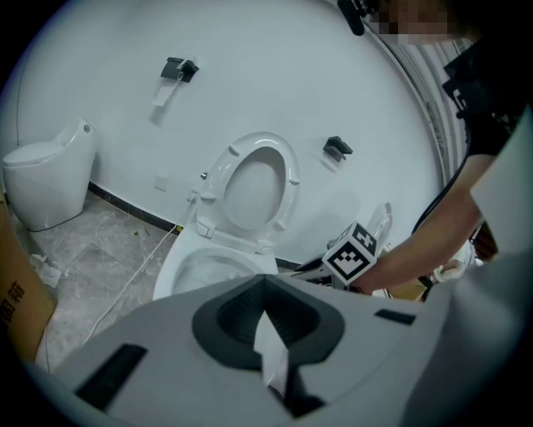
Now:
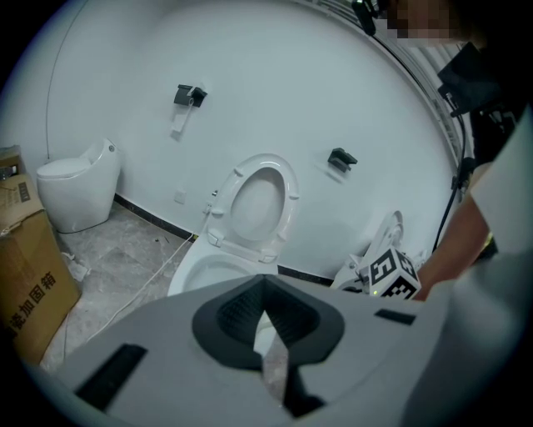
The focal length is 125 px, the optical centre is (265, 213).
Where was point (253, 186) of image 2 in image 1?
[249, 168]
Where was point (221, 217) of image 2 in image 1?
[213, 203]
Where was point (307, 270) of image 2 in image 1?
[298, 260]
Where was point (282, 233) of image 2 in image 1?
[282, 222]
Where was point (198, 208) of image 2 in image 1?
[182, 195]
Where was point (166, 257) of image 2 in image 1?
[147, 252]
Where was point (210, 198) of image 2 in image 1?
[196, 182]
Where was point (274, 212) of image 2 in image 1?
[272, 198]
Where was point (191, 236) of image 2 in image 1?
[175, 227]
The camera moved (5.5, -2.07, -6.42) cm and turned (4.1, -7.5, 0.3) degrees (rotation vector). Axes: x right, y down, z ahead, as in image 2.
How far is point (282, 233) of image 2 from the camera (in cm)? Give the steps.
Same point in image 1: (282, 222)
Lens distortion: small
With the camera's turn undone = (282, 222) rotated by (-4.1, 7.5, -0.3) degrees = (299, 231)
Parallax in x = 299 - 282 = 17 px
Pixels from centre = 299 - 265 = 34 px
Depth = (focal length * move right - pixels from centre * move ahead) / parallax = (125 * 5.5 - 34 * (-6.42)) / 17 = (687.5 - (-218.28)) / 17 = 905.78 / 17 = 53.3 cm
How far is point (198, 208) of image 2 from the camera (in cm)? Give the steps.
Same point in image 1: (182, 195)
Lens distortion: too large to triangulate
Estimated depth: about 87.7 cm
